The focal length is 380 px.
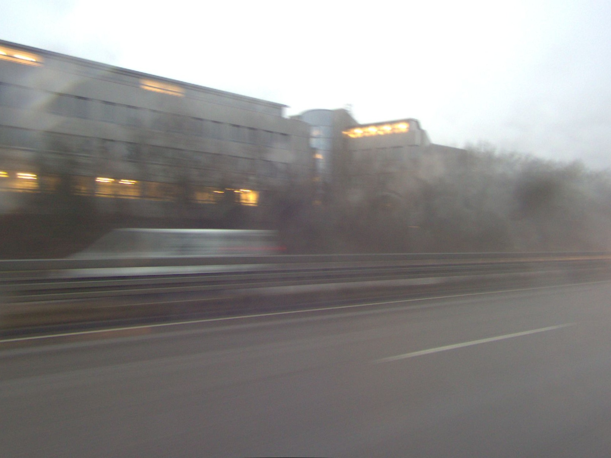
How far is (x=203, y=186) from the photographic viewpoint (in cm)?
2977

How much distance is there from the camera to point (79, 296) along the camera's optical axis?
7238mm

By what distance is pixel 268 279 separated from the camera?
29.6ft

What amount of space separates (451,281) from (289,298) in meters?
6.15

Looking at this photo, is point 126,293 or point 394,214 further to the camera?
point 394,214

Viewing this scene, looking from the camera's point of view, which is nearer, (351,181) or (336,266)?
(336,266)

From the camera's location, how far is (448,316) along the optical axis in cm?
765

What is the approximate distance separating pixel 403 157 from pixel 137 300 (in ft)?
186

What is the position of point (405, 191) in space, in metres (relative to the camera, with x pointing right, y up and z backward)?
(10.32, 3.70, -39.26)

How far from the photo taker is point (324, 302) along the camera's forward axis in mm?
9325

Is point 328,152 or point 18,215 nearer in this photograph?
point 18,215

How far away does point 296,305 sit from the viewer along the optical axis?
9.09 m

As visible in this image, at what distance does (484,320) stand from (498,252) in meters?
8.17

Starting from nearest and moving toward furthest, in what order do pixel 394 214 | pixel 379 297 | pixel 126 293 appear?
pixel 126 293 → pixel 379 297 → pixel 394 214

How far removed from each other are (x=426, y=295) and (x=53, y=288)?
894cm

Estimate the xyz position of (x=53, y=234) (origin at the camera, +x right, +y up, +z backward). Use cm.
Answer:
(-1589, -31, -2305)

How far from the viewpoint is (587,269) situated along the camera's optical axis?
62.3 feet

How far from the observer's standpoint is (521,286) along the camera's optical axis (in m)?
13.0

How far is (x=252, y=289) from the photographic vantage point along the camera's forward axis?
9.75 metres

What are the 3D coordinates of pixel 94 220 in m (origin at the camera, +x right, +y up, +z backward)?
(-13.53, 0.55, -23.54)

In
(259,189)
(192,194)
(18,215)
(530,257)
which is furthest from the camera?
(259,189)

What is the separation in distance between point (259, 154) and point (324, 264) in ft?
75.8

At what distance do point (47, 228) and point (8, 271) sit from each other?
20.2 meters
